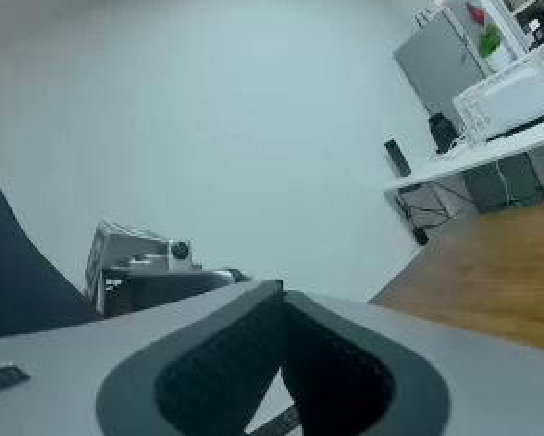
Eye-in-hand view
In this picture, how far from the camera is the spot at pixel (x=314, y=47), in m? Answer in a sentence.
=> Looking through the camera, the spot at pixel (x=314, y=47) is about 1.517 m away.
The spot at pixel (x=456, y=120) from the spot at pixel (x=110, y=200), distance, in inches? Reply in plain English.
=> Straight-line distance, the spot at pixel (x=456, y=120) to the spot at pixel (x=110, y=200): 77.5 in.
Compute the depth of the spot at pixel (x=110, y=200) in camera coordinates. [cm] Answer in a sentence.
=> Along the camera's viewing axis, the spot at pixel (x=110, y=200) is 119.9 cm out.
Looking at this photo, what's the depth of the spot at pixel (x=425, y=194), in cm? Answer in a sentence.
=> The depth of the spot at pixel (x=425, y=194) is 149.7 cm.
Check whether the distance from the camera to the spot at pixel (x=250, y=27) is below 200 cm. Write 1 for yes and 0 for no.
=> 1
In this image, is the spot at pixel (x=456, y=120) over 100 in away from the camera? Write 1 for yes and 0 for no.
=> 0
